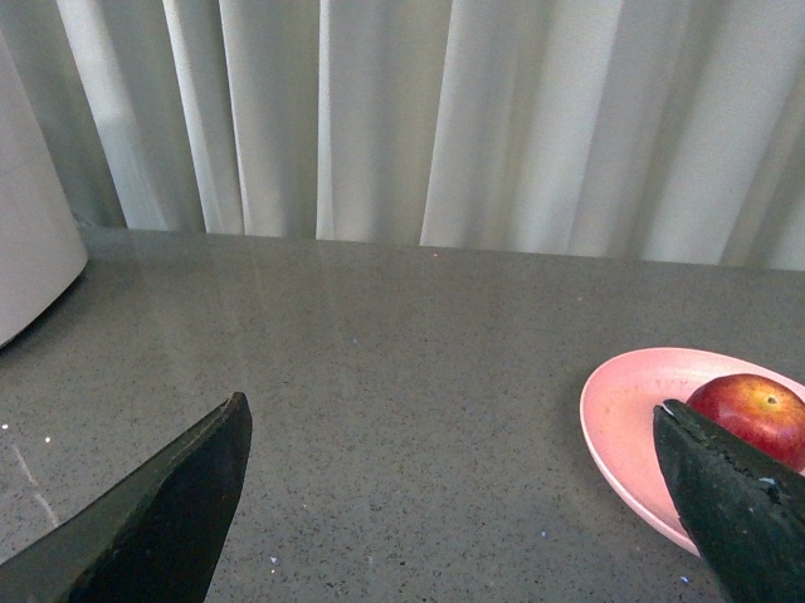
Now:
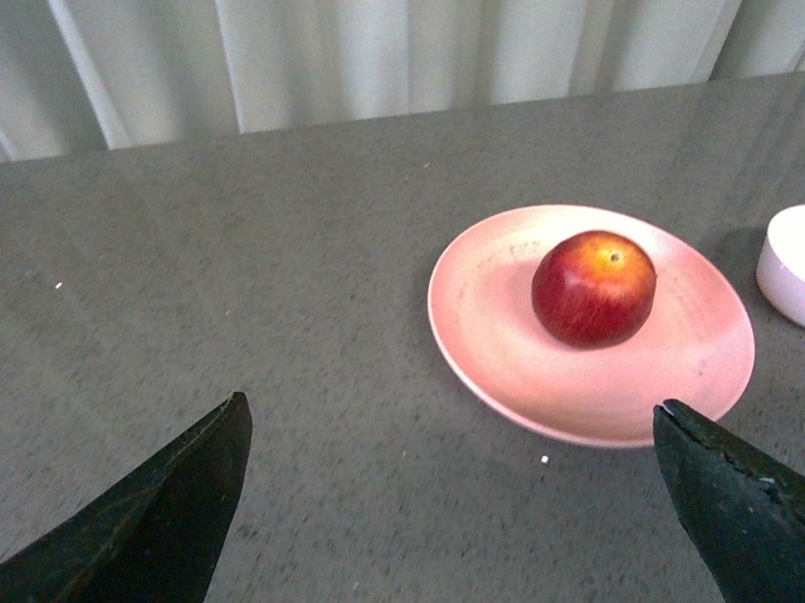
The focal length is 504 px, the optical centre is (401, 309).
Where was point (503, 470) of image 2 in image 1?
[639, 575]
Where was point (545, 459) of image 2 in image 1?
[685, 578]
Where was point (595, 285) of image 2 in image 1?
[750, 420]
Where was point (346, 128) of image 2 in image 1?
[510, 257]
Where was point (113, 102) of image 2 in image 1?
[333, 205]
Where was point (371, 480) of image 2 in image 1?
[511, 548]
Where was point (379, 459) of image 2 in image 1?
[519, 532]
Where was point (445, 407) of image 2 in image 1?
[585, 504]
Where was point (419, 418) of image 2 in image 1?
[559, 507]
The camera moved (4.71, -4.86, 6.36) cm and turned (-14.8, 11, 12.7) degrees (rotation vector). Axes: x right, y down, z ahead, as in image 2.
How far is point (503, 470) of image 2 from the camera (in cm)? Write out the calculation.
Same point in image 1: (639, 575)
Lens distortion: small
Without the rotation = (639, 575) rotated by (14.8, -11, -12.7) degrees = (547, 375)
Shift in y = 375 - 470 = -95 px
Pixels from centre = 375 - 309 = 66 px
Depth = (focal length · move down - pixels from centre · move ahead) / shift = (504 · (-4.86) - 66 · 6.36) / (-95) = (-2449.44 - 419.76) / (-95) = -2869.2 / (-95) = 30.2 cm
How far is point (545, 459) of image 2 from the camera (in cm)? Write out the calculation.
Same point in image 1: (685, 578)
Lens distortion: small
Without the rotation = (685, 578) rotated by (14.8, -11, -12.7) degrees = (583, 367)
Shift in y = 367 - 459 = -92 px
Pixels from centre = 367 - 309 = 58 px
Depth = (focal length · move down - pixels from centre · move ahead) / shift = (504 · (-4.86) - 58 · 6.36) / (-92) = (-2449.44 - 368.88) / (-92) = -2818.32 / (-92) = 30.6 cm
